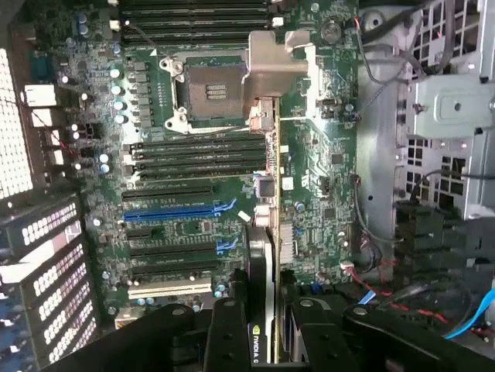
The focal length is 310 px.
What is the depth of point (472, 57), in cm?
24.3
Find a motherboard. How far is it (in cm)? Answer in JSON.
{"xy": [210, 128], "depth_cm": 30.0}
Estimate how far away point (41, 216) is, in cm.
23.6
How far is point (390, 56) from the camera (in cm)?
31.9
